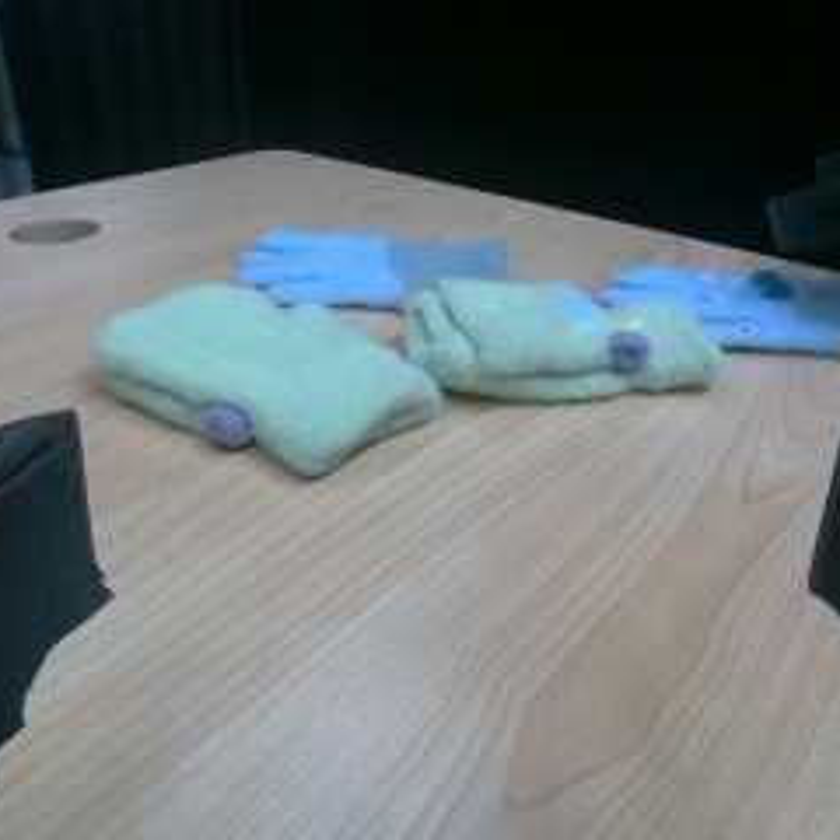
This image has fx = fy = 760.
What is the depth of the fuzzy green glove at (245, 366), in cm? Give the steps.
Physical size ≈ 11.3 cm
Edges: (115, 321), (415, 426)
Size in the image = √((415 − 115)² + (426 − 321)²) = 318 px
Distance from the camera = focal length × physical size / size in the image = 760 × 11.3 / 318 = 27.0 cm
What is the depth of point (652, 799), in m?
0.142
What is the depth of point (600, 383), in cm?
27.4
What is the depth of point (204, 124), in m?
1.610
